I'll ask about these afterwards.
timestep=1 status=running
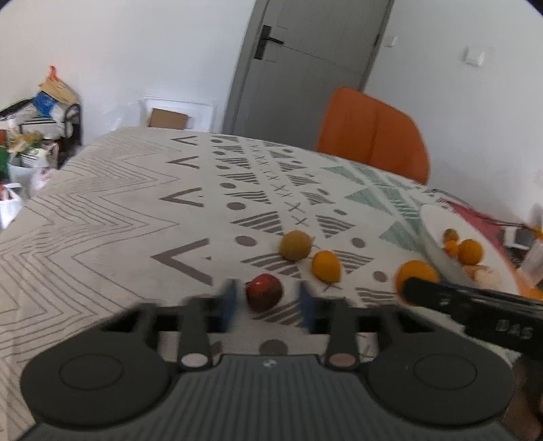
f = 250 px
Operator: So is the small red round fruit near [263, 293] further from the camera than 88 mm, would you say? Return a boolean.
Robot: true
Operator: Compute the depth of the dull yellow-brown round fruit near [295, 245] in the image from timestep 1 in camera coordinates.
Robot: about 202 mm
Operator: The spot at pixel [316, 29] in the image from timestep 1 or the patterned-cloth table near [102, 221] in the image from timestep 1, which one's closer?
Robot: the patterned-cloth table near [102, 221] in the image from timestep 1
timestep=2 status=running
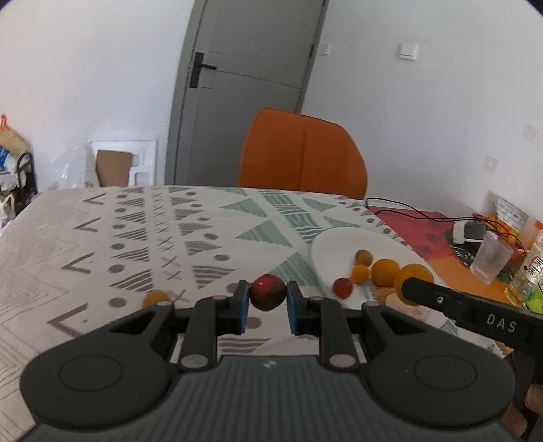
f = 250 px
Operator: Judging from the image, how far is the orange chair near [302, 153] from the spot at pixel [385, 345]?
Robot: about 803 mm
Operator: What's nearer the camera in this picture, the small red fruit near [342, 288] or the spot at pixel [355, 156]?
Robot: the small red fruit near [342, 288]
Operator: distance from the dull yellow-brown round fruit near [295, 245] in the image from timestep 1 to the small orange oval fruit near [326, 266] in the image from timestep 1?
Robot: about 30 mm
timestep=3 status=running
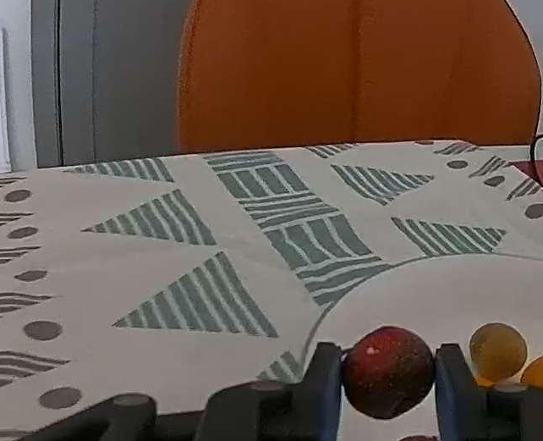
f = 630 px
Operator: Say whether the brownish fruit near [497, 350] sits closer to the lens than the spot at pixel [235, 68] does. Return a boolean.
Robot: true
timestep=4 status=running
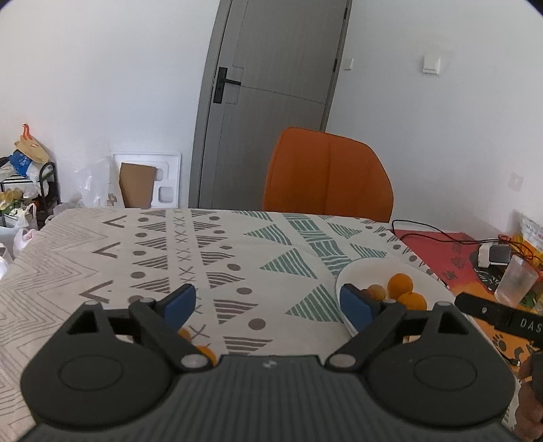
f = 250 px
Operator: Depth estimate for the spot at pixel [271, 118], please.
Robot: about 1543 mm
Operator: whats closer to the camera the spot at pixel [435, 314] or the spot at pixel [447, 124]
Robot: the spot at pixel [435, 314]
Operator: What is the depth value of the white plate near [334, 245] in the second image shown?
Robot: about 343 mm
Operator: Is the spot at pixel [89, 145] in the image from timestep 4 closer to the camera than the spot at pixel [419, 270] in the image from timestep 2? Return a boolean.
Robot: false
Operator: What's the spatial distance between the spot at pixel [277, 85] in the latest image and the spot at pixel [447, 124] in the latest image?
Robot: about 1068 mm
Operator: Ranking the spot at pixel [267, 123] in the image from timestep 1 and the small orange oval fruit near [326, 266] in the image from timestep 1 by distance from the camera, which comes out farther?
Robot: the spot at pixel [267, 123] in the image from timestep 1
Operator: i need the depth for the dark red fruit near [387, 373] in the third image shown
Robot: about 133 mm
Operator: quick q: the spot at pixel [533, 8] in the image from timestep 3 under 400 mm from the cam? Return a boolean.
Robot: false
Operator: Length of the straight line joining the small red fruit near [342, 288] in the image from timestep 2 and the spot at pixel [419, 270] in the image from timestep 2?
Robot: about 106 mm
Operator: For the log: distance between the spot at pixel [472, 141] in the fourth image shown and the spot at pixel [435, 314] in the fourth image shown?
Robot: about 985 mm
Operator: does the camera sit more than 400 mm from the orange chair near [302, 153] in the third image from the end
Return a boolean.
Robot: true
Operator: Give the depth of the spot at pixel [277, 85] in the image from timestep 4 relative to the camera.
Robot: about 1445 mm
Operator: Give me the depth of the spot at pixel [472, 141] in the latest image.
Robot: about 680 mm
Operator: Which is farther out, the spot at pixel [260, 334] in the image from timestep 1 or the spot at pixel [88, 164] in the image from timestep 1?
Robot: the spot at pixel [88, 164] in the image from timestep 1
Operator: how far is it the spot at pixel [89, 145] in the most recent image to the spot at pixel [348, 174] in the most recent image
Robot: about 1526 mm
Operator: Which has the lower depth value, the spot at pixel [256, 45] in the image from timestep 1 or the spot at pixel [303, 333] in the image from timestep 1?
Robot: the spot at pixel [303, 333] in the image from timestep 1
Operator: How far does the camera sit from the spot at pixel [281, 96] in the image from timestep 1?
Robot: about 1469 mm
